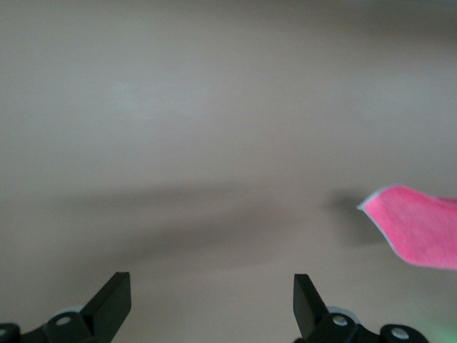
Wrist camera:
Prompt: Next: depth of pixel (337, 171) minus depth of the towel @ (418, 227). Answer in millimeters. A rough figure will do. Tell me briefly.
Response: 155 millimeters.

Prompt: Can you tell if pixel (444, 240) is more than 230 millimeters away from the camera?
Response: Yes.

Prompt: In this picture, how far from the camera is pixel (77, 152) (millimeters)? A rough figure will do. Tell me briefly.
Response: Maybe 456 millimeters.

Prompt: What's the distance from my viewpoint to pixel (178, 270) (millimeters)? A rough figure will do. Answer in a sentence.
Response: I'd estimate 532 millimeters.

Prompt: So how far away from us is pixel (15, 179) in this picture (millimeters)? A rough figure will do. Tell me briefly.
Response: 437 millimeters or so.

